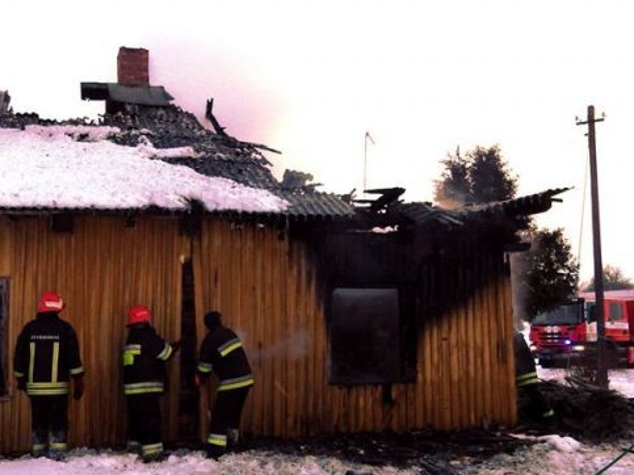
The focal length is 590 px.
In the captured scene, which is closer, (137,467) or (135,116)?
(137,467)

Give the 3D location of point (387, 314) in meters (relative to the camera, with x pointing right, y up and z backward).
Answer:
(1.41, -1.57, -12.12)

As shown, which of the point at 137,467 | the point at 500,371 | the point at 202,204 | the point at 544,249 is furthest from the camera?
the point at 544,249

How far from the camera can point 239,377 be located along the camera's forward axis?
7158mm

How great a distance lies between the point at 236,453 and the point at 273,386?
129 cm

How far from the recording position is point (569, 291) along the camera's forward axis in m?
25.6

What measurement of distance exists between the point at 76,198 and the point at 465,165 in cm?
2376

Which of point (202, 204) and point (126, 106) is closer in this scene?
point (202, 204)

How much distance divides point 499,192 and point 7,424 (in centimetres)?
2441

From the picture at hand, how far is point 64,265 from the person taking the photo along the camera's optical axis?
7.39 meters

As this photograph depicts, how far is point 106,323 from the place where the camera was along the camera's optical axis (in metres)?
7.44

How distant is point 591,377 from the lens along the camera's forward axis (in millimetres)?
18706

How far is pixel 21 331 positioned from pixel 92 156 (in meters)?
2.92

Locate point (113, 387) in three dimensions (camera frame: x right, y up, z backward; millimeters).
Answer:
(-2671, -1971, -7372)

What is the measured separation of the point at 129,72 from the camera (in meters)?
12.0

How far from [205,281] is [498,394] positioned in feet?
16.3

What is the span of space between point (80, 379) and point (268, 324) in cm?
270

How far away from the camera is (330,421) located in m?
8.44

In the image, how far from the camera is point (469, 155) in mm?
28609

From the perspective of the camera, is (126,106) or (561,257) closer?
(126,106)

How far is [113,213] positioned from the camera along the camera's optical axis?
7.18m

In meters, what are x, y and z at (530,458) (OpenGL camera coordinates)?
(2.58, -2.70, -7.35)

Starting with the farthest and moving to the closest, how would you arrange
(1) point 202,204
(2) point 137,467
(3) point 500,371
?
(3) point 500,371, (1) point 202,204, (2) point 137,467
